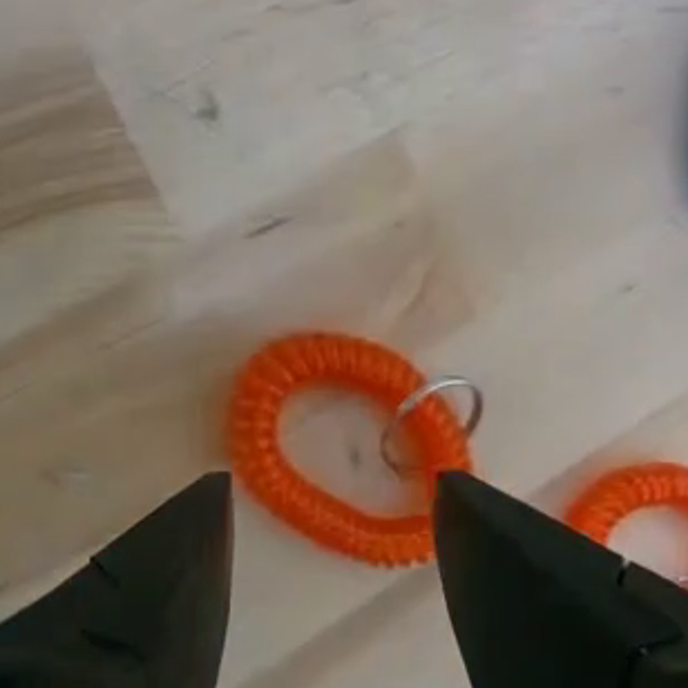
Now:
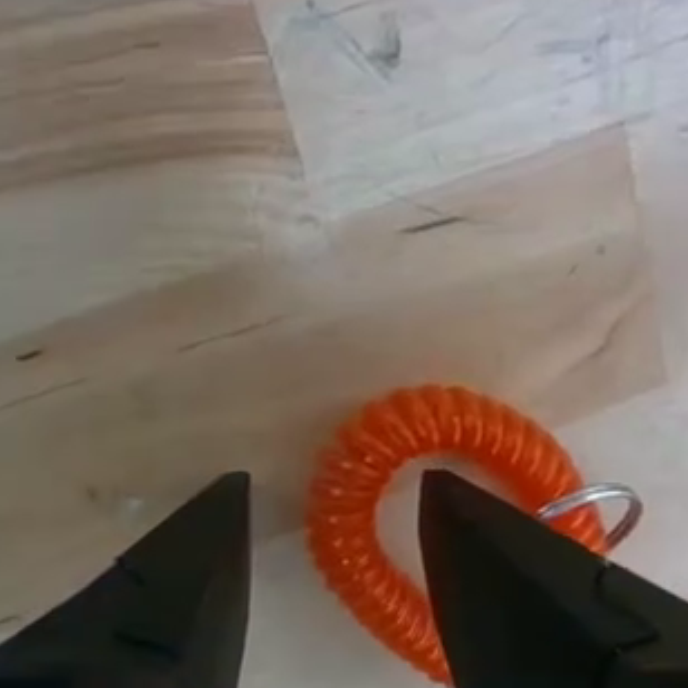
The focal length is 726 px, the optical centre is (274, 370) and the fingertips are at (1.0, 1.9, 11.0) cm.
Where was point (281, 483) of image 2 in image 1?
[199, 435]
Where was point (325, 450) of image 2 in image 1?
[229, 398]
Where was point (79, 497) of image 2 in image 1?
[36, 480]
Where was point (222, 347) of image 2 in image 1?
[132, 341]
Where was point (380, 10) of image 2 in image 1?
[197, 82]
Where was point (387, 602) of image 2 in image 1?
[302, 504]
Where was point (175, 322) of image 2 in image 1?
[90, 330]
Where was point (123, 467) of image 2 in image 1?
[69, 449]
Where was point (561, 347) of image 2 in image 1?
[389, 300]
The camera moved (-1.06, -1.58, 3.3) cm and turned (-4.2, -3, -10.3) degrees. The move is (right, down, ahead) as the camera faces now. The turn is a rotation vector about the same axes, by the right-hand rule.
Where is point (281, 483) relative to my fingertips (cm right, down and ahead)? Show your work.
Same point in image 1: (199, 435)
Lens distortion: small
Corrected for the turn = (199, 435) rotated by (4.2, 3, 10.3) degrees = (232, 371)
Parallax in y = 371 - 483 = -112 px
Pixels from centre = 371 - 370 = 1 px
Depth = (focal length * move down - pixels from centre * move ahead) / parallax = (726 * (-1.58) - 1 * 3.3) / (-112) = (-1147.08 - 3.3) / (-112) = -1150.38 / (-112) = 10.3 cm
Right of the camera = (x - centre x) * depth / focal length = (281 - 274) * 10.3 / 726 = 0.1 cm
Down from the camera = (y - centre y) * depth / focal length = (483 - 370) * 10.3 / 726 = 1.6 cm
Offset = (right, down, depth) - fingertips = (0.1, 1.6, 10.3) - (1.0, 1.9, 11.0) = (-0.9, -0.3, -0.7) cm
Between the fingers? yes
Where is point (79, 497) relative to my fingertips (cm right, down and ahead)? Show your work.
Same point in image 1: (36, 480)
Lens distortion: small
Corrected for the turn = (36, 480) rotated by (4.2, 3, 10.3) degrees = (68, 385)
Parallax in y = 385 - 497 = -112 px
Pixels from centre = 385 - 370 = 15 px
Depth = (focal length * move down - pixels from centre * move ahead) / parallax = (726 * (-1.58) - 15 * 3.3) / (-112) = (-1147.08 - 49.5) / (-112) = -1196.58 / (-112) = 10.7 cm
Right of the camera = (x - centre x) * depth / focal length = (79 - 274) * 10.7 / 726 = -2.9 cm
Down from the camera = (y - centre y) * depth / focal length = (497 - 370) * 10.7 / 726 = 1.9 cm
Offset = (right, down, depth) - fingertips = (-2.9, 1.9, 10.7) - (1.0, 1.9, 11.0) = (-3.9, 0.0, -0.3) cm
Between the fingers? maybe
